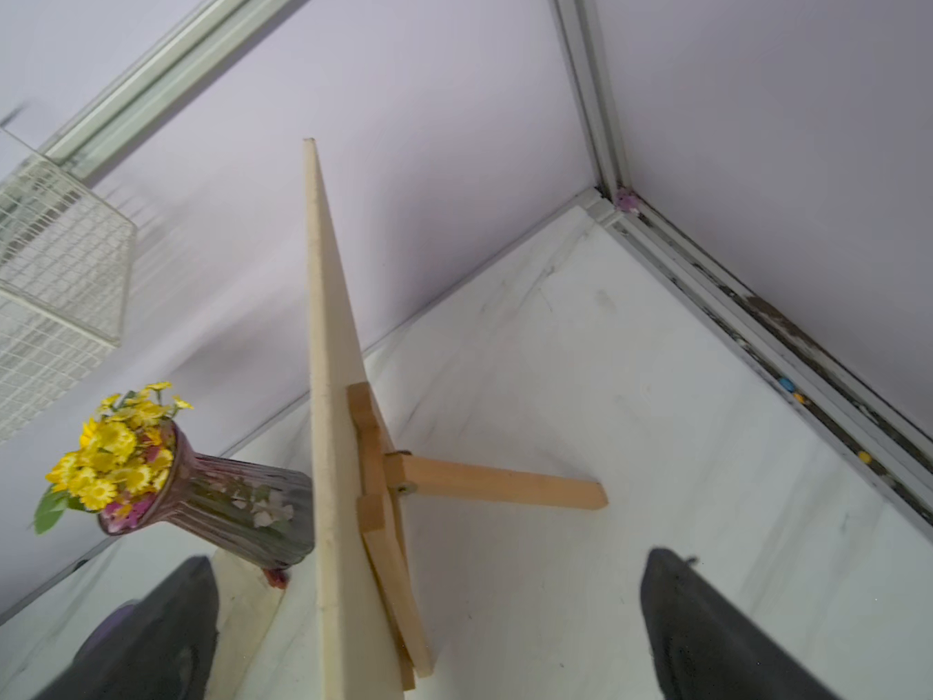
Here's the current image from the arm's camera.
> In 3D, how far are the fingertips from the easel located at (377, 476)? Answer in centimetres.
Around 18.7 centimetres.
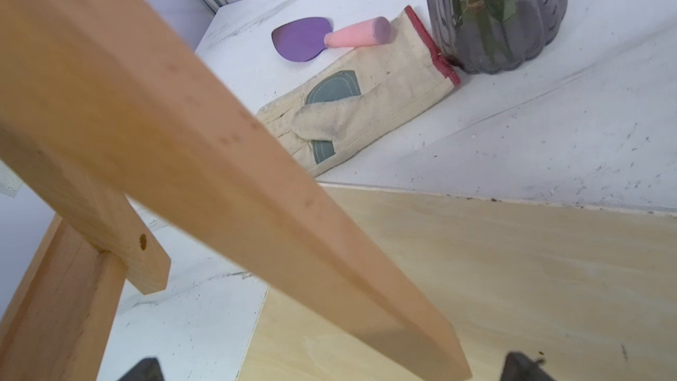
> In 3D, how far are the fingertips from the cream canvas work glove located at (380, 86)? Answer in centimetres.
Around 29.9 centimetres.
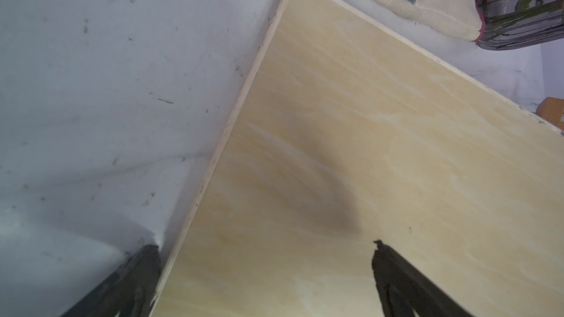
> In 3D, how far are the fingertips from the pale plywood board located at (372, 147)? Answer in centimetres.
Around 8.0 centimetres.
